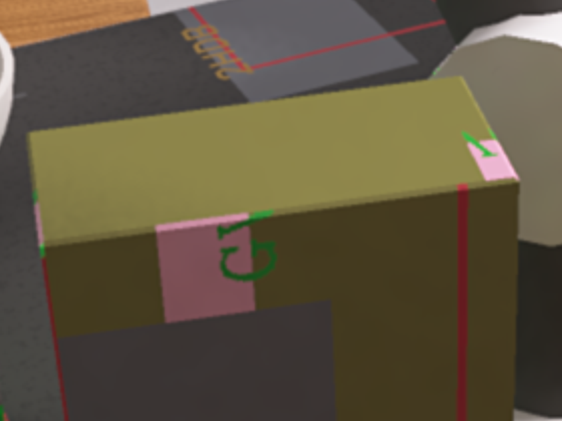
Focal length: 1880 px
(1) Measure the straight-line distance from the box at (292, 417) to the spot at (167, 225).
1: 0.051 m
2: 0.015 m
3: 0.027 m
4: 0.008 m
Solution: 1
(2) Next, the distance between the spot at (279, 353) and the spot at (135, 201).
1: 0.020 m
2: 0.028 m
3: 0.041 m
Solution: 3
(3) Estimate how far from the lens the spot at (163, 419) is.
1: 0.089 m
2: 0.356 m
3: 0.178 m
Solution: 2
(4) Distance, the spot at (163, 419) to the spot at (490, 265)?
1: 0.042 m
2: 0.180 m
3: 0.068 m
4: 0.111 m
Solution: 3
(5) Can you tell how far the box at (292, 417) is from the camera?
1: 0.106 m
2: 0.362 m
3: 0.666 m
4: 0.196 m
Solution: 2
(6) What distance is there between the spot at (165, 119) and the spot at (263, 337)?
1: 0.005 m
2: 0.022 m
3: 0.010 m
4: 0.049 m
Solution: 4
